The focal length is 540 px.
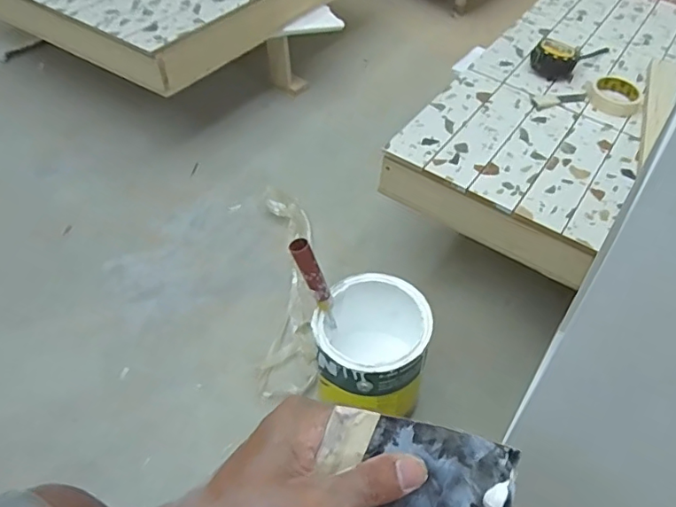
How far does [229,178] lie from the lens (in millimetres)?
1324

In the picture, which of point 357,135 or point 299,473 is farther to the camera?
point 357,135

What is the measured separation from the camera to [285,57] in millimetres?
1486

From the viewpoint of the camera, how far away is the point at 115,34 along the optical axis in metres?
1.161

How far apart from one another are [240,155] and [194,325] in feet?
1.709

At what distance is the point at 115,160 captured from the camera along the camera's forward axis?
1344 millimetres

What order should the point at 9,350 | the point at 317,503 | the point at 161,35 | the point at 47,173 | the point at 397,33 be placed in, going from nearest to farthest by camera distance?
the point at 317,503
the point at 9,350
the point at 161,35
the point at 47,173
the point at 397,33

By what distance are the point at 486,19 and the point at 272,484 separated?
2.042m

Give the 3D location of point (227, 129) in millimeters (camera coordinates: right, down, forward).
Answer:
(-275, -309, 1452)

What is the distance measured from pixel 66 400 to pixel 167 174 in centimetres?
59.8

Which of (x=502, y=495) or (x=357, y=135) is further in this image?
(x=357, y=135)

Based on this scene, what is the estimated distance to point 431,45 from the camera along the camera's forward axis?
1962 millimetres

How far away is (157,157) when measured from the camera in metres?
1.381

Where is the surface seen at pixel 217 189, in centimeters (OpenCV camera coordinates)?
(-27.2, -14.3, 130.4)

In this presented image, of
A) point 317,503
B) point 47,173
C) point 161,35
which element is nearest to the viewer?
point 317,503

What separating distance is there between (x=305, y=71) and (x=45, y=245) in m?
0.828

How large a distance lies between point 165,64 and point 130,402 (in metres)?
0.668

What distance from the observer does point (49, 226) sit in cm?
120.1

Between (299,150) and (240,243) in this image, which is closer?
(240,243)

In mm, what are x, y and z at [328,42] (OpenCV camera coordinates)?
(-22, -656, 1784)

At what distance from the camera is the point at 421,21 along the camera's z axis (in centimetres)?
193.2

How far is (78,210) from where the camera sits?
124.0 cm

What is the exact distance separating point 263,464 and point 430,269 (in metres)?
0.898
